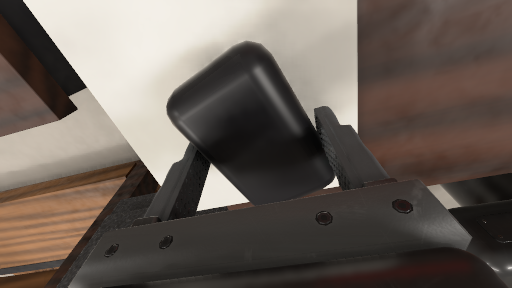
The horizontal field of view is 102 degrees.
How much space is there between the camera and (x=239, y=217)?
0.223 ft

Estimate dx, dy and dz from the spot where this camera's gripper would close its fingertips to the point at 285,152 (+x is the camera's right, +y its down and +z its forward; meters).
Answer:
(0.015, 0.013, -0.027)

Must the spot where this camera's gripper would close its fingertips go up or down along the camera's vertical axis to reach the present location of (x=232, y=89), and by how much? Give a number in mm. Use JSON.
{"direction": "up", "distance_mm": 20}

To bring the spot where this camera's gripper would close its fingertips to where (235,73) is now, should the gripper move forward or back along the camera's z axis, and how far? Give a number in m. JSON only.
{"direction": "back", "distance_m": 0.052}

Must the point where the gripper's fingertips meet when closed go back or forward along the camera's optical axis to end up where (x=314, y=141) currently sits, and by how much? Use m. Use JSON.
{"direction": "back", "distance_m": 0.025}

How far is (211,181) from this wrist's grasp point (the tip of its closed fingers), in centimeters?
10.9

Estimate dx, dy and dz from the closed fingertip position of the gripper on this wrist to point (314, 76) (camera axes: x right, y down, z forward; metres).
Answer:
(0.044, -0.046, 0.014)

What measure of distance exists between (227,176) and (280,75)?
7.3 cm

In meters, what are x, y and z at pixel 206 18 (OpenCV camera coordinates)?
(-0.035, -0.088, 0.147)

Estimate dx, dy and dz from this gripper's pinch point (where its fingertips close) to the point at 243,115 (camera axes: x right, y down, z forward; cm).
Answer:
(-1.0, -0.8, -4.1)

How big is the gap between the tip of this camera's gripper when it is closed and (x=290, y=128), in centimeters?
3.9

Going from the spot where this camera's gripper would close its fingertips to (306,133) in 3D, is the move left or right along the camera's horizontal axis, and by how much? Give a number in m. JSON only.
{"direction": "right", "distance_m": 0.027}

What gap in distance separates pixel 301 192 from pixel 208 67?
0.10m

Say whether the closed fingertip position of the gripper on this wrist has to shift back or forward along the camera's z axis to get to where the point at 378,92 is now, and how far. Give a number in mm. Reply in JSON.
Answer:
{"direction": "forward", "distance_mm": 24}

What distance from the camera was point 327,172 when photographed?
0.14 m

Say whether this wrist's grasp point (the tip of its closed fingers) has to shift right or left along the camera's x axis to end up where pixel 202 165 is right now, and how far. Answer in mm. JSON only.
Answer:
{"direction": "left", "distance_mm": 39}

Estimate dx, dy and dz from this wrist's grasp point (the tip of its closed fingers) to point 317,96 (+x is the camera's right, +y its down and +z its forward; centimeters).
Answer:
(4.9, -3.2, 2.3)

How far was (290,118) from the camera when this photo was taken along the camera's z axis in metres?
0.12

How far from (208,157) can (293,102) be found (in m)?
0.06

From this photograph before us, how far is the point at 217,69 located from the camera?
0.345 ft
